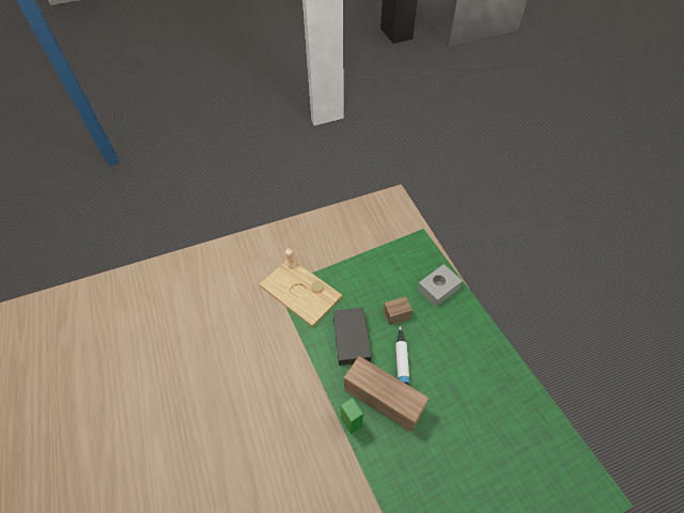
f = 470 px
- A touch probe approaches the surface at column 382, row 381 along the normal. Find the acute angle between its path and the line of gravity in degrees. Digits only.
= 0
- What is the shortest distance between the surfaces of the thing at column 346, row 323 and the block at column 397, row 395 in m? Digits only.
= 0.008
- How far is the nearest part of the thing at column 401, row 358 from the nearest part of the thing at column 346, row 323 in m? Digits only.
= 0.041
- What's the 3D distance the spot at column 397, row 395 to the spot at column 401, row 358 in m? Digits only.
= 0.081
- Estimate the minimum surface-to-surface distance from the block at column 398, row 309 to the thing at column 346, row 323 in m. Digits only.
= 0.035
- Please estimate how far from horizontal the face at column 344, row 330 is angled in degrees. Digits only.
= 0
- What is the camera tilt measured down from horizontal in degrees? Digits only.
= 54
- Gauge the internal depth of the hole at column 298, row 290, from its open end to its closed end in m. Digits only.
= 0.005
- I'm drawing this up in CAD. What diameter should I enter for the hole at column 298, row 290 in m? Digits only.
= 0.031
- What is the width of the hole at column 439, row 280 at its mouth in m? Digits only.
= 0.023
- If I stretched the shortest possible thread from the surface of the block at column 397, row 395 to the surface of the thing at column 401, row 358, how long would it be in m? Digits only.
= 0.010
